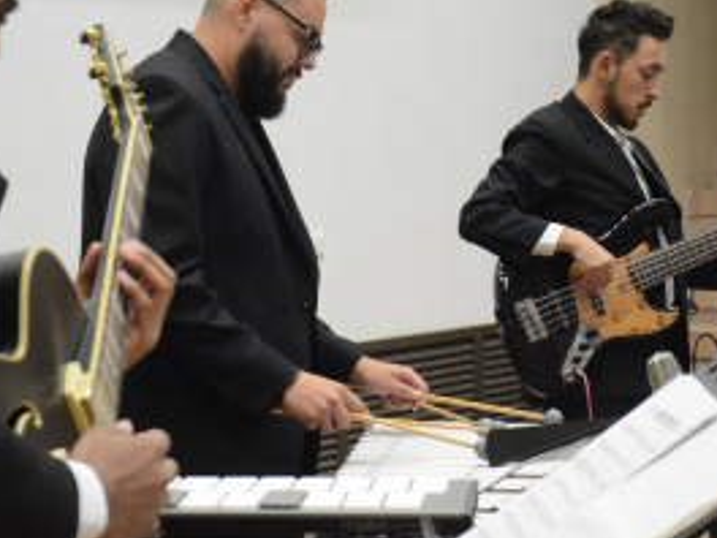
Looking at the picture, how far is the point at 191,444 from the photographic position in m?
2.67

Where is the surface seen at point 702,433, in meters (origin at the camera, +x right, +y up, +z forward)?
(0.35, -0.17, 1.51)

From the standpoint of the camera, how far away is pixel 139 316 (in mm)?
1985

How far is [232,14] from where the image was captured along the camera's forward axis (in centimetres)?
294

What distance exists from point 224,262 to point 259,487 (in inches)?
32.5

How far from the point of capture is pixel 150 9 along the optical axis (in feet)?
18.7

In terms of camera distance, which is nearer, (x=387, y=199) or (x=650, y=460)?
(x=650, y=460)

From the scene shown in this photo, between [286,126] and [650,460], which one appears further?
[286,126]

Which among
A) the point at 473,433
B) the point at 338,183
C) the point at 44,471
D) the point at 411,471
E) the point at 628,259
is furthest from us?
the point at 338,183

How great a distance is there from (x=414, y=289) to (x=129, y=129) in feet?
15.0

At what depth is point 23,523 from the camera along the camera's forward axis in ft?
4.35

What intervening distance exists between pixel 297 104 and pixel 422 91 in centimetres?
79

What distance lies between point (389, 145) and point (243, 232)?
13.0 ft

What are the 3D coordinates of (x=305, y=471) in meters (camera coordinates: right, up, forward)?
(-0.10, -0.39, 2.84)

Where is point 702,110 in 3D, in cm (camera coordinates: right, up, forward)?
(199, 92, 861)

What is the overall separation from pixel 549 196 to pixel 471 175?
253 cm

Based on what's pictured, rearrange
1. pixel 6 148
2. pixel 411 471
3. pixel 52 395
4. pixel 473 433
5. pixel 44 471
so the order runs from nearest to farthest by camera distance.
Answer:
1. pixel 44 471
2. pixel 52 395
3. pixel 411 471
4. pixel 473 433
5. pixel 6 148

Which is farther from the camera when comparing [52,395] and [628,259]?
[628,259]

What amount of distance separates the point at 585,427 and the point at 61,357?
1.21m

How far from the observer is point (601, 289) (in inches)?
169

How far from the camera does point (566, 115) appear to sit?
4519 millimetres

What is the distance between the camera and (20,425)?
1514 millimetres

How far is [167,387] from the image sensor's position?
105 inches
